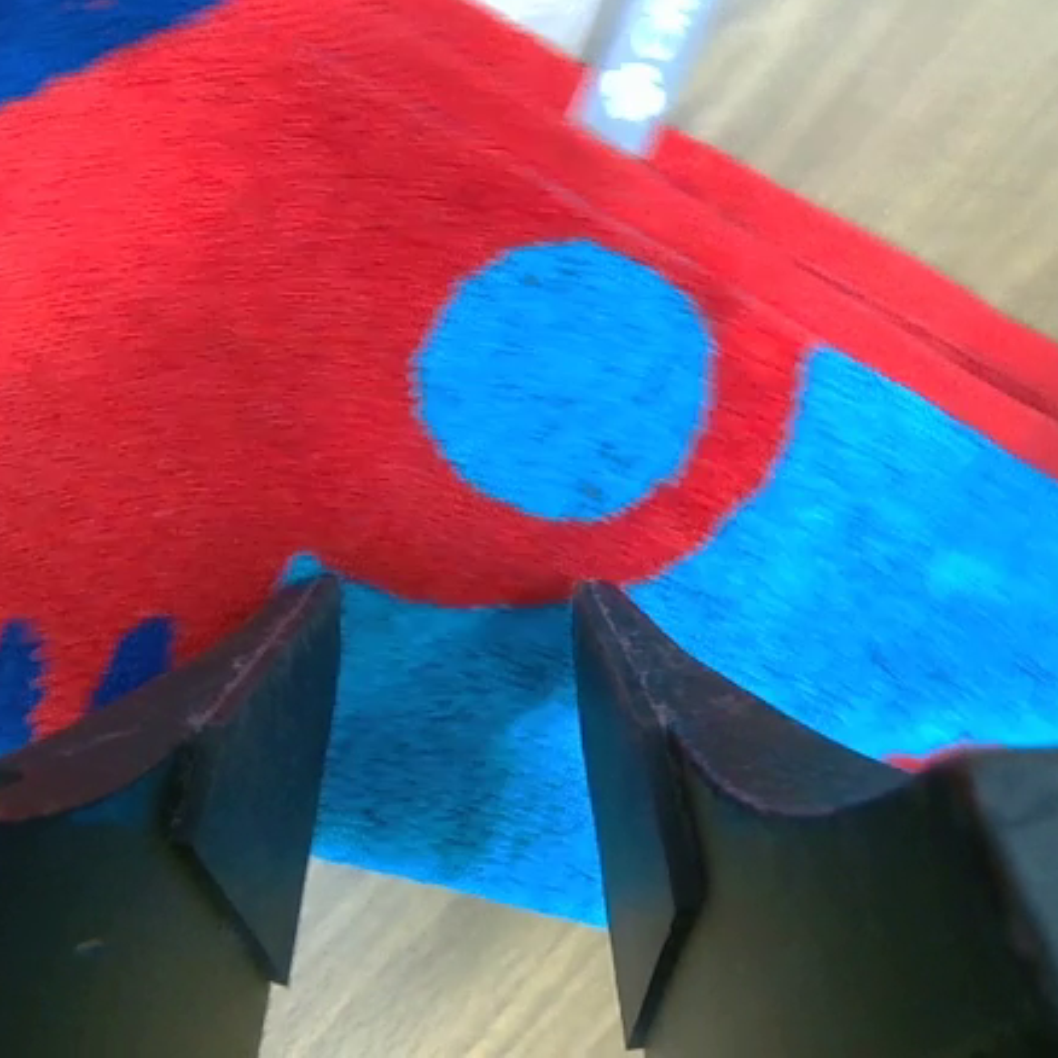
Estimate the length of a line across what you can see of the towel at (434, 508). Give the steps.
Real span ~ 13.5 cm
Edge pixels: (333, 858), (566, 58)
Apparent span = sqrt((566 - 333)**2 + (858 - 58)**2) = 833 px
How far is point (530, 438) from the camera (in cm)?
15.2
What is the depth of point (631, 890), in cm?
9.7
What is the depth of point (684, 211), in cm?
14.8
